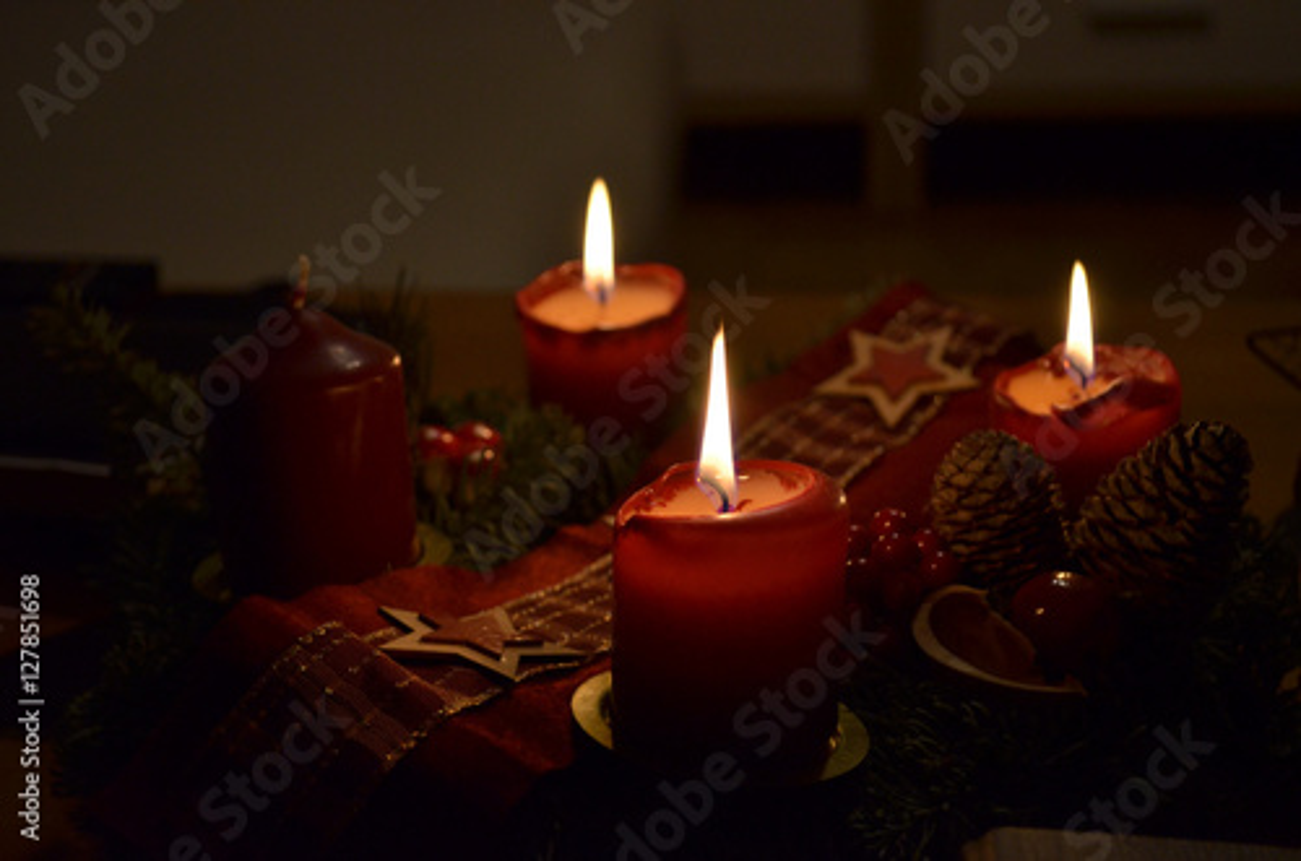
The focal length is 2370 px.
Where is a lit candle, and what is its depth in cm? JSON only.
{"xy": [727, 604], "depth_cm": 59.7}
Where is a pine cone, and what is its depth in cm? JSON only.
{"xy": [1166, 513], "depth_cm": 65.6}
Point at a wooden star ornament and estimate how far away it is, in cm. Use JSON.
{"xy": [472, 641], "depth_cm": 66.3}
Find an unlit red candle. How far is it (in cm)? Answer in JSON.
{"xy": [310, 456], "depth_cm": 69.5}
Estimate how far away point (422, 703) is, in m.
0.634
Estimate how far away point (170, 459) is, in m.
0.796
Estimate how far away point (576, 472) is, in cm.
80.3
